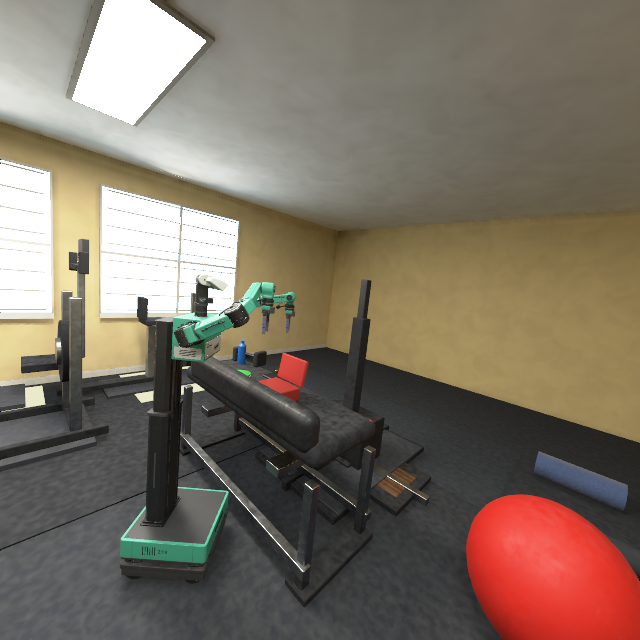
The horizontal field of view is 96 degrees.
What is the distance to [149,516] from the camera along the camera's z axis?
1528 mm

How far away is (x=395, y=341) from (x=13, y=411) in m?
5.705

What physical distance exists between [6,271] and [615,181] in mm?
6759

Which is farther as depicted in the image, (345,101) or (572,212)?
(572,212)

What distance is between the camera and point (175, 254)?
14.827 feet

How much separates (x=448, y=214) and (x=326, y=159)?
8.645ft

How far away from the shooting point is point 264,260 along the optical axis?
226.53 inches

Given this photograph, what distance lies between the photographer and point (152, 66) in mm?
1947

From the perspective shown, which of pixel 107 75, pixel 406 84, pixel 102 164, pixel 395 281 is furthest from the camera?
pixel 395 281

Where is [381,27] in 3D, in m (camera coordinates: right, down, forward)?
(0.328, -1.558, 1.516)

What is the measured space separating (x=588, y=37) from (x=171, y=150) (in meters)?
3.709

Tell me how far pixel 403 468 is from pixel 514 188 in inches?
135.56

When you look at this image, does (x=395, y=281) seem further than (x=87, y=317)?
Yes

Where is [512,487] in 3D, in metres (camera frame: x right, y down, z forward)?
(1.722, 1.498, 2.545)

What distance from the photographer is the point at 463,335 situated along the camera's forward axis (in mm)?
5194

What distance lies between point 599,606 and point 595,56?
2603mm

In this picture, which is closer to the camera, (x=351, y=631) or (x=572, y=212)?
(x=351, y=631)

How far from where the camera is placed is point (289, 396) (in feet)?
6.093

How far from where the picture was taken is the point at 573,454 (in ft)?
10.638

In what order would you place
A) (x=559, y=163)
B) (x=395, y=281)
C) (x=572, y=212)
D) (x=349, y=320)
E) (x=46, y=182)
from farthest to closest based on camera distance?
(x=349, y=320) → (x=395, y=281) → (x=572, y=212) → (x=46, y=182) → (x=559, y=163)

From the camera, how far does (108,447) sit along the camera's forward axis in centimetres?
249.8

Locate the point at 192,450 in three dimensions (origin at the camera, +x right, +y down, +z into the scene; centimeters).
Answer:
(-105.0, 107.4, 234.2)

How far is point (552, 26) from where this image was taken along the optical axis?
4.643 ft
